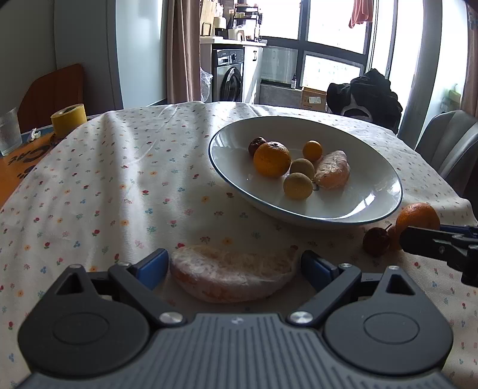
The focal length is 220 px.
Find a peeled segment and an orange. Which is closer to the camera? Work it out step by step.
Peeled segment: at (213, 274), depth ≈ 12.0 cm
Orange: at (271, 157), depth ≈ 21.4 cm
Depths: 12.0 < 21.4
Closer: peeled segment
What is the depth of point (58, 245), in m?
0.148
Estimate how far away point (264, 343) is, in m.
0.049
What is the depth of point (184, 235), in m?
0.172
